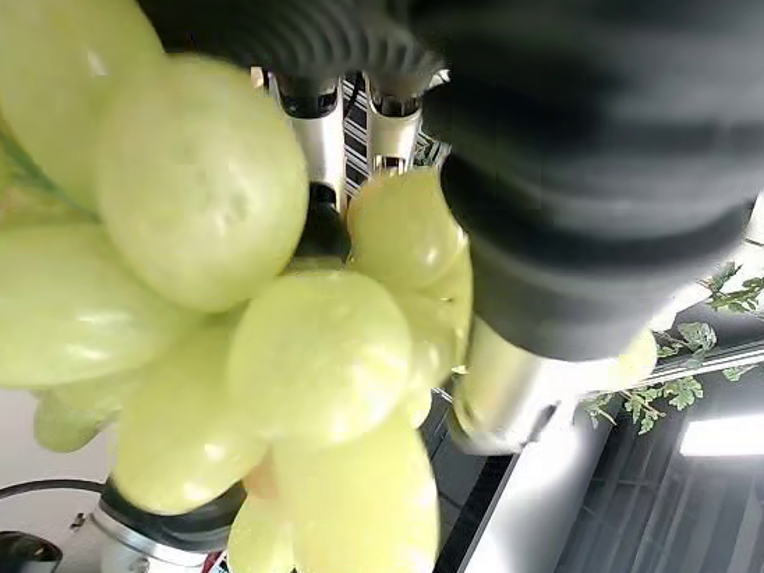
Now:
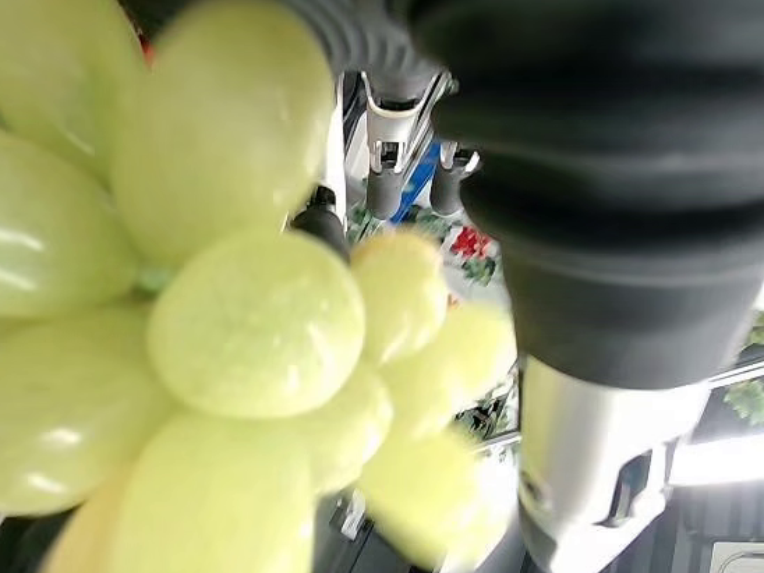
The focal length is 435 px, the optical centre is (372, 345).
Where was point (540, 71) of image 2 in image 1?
on the gripper
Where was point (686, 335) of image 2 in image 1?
moved
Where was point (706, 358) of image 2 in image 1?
on the gripper
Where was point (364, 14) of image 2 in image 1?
on the gripper
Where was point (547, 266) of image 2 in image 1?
on the gripper
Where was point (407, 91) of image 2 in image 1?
on the gripper
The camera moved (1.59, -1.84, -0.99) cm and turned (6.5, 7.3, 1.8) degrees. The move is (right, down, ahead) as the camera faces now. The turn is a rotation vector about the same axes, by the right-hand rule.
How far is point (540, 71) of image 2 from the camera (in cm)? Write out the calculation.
Same point in image 1: it moves with the camera, so can't triangulate
Depth by eye ≈ 4.7 cm
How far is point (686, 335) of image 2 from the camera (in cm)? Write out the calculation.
Same point in image 1: it moved, so can't triangulate
Depth by eye ≈ 6.7 cm
